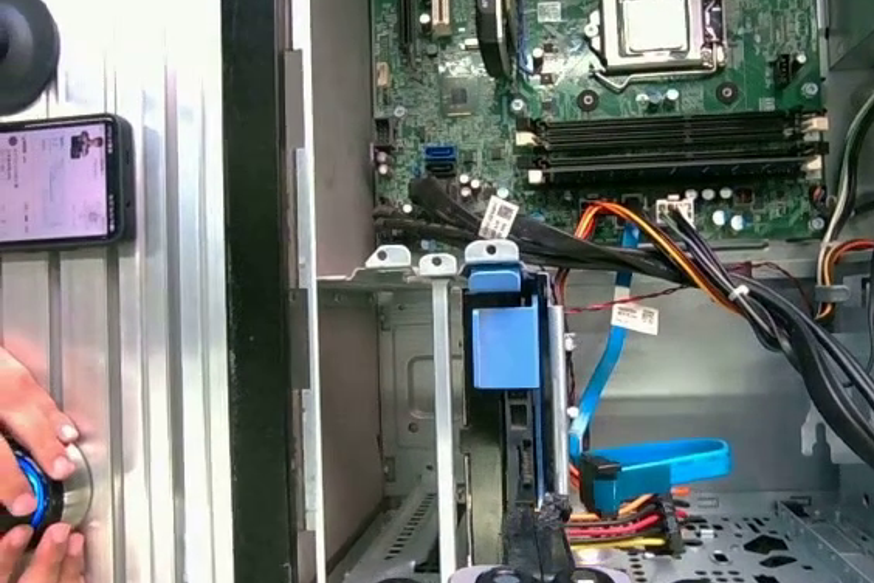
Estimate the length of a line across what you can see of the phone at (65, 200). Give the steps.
True size ~ 7.8 cm
Edge pixels: (64, 117), (67, 246)
Size in pixels = sqrt((67 - 64)**2 + (246 - 117)**2) = 129 px
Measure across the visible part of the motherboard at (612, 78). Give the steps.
True size ~ 24.2 cm
Edge pixels: (374, 78), (820, 78)
Size in pixels = 820 - 374 = 446 px
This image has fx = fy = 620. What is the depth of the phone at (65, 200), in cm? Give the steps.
Depth = focal length * true size / size in pixels = 620 * 7.8 / 129 = 37.5 cm
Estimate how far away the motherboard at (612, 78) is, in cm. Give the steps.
Depth = focal length * true size / size in pixels = 620 * 24.2 / 446 = 33.6 cm
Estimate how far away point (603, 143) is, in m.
0.326
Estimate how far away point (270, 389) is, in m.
0.187
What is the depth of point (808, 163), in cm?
30.6
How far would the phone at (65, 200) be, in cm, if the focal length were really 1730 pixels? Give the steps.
Depth = focal length * true size / size in pixels = 1730 * 7.8 / 129 = 104.6 cm
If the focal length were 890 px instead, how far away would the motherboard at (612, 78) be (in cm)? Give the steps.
Depth = focal length * true size / size in pixels = 890 * 24.2 / 446 = 48.3 cm
